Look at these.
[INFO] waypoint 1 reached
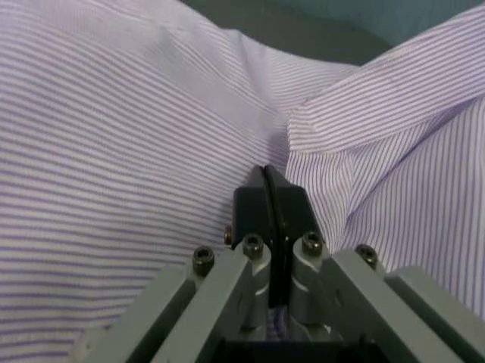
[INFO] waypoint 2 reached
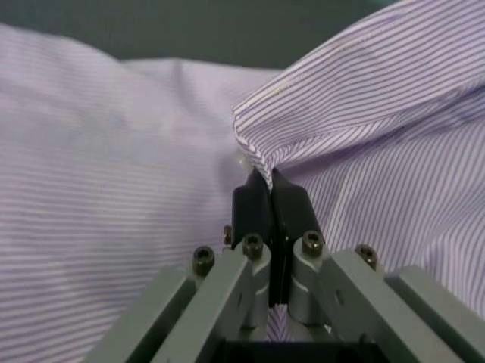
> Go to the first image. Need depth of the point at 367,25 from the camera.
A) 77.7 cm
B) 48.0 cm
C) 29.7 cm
B) 48.0 cm
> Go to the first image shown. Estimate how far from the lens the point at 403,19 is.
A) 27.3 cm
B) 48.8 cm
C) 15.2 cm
B) 48.8 cm
